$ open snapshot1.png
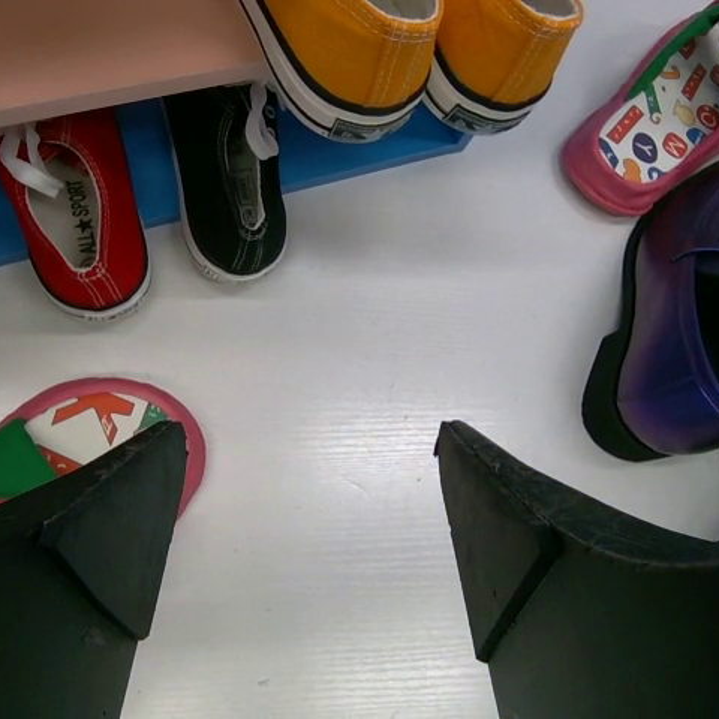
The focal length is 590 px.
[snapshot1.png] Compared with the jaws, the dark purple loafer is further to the right in the image.
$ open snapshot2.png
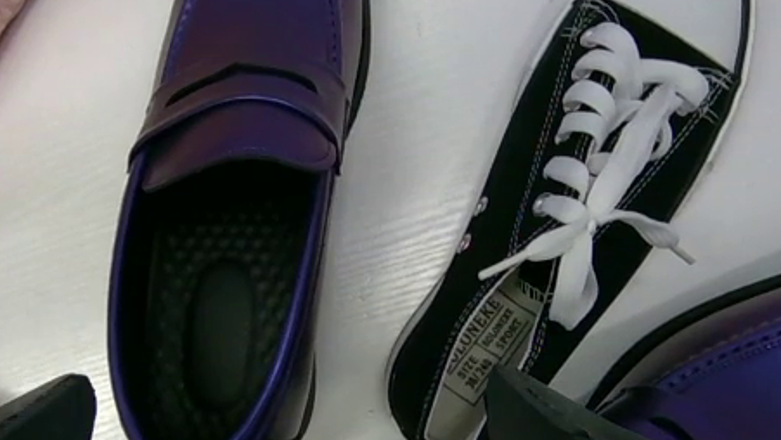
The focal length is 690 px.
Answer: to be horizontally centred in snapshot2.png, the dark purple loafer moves right.
